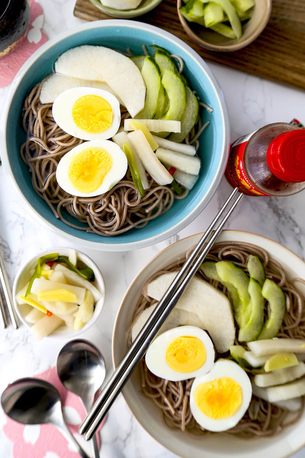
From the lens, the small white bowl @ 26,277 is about 0.379m away.
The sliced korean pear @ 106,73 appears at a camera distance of 0.350m.
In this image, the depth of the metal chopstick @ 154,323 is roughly 0.348m.
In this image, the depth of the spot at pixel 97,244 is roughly 0.342m.
